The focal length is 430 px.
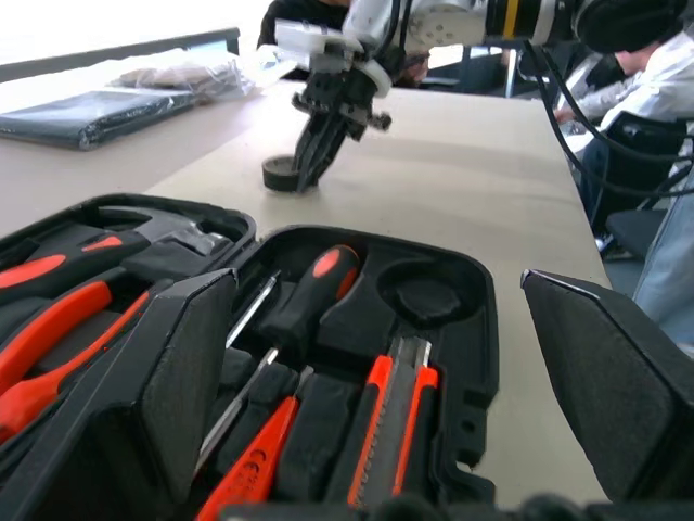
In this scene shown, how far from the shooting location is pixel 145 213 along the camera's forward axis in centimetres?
29.7

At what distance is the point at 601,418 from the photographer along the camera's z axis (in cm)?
7.2

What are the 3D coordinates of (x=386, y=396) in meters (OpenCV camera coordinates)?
(0.016, 0.055, 0.174)

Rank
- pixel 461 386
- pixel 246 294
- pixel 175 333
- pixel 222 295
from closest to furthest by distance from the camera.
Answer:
pixel 175 333 < pixel 222 295 < pixel 461 386 < pixel 246 294

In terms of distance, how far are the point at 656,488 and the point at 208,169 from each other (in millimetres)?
426

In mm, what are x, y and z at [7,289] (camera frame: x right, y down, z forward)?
(-171, 13, 212)

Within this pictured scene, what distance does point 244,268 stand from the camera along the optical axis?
239 mm

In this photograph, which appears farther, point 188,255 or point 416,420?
point 188,255

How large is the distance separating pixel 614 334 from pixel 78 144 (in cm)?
54.4

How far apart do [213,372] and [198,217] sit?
230 millimetres

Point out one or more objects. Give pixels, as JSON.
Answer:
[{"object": "table", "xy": [434, 174]}]

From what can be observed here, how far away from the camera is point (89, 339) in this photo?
0.197 meters

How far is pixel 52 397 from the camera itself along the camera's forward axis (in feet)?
0.536

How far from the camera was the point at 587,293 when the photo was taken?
0.077 meters

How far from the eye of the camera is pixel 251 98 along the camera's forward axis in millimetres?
696

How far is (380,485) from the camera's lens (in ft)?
0.471

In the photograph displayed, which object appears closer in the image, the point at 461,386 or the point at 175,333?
the point at 175,333

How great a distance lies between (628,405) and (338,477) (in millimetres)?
105
